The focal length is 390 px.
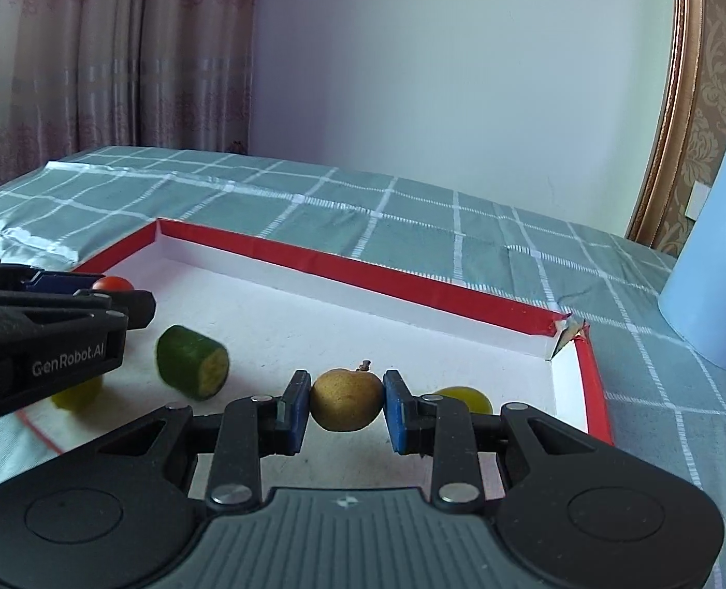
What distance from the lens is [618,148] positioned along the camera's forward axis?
757mm

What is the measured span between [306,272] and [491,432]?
19.2 centimetres

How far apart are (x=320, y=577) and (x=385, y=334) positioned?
0.673ft

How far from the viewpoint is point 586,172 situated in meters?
0.829

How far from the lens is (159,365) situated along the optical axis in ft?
0.557

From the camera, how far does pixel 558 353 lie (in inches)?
9.25

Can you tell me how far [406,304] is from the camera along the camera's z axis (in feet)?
0.823

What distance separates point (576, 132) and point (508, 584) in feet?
3.342

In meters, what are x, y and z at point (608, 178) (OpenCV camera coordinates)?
(0.622, -0.287, 0.803)

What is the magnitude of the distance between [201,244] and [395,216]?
0.720ft

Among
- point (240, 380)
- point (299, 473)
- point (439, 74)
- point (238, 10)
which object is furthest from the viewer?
point (238, 10)

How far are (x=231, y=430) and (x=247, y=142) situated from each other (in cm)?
135.4

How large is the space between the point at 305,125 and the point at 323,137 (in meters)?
0.079

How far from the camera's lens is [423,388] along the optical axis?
0.210 metres

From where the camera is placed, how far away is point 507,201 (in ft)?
3.175

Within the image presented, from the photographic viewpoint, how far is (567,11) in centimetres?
65.7

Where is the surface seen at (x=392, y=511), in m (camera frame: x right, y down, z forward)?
(0.005, 0.034, 0.054)

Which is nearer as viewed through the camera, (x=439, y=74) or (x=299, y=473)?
(x=299, y=473)

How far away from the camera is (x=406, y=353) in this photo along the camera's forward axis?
232 mm

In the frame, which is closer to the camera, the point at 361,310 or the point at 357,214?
the point at 361,310

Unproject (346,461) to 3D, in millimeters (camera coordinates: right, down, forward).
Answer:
(-7, 77, 167)

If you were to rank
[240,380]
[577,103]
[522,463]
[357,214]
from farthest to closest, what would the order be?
[577,103] → [357,214] → [240,380] → [522,463]

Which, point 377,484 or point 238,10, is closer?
point 377,484
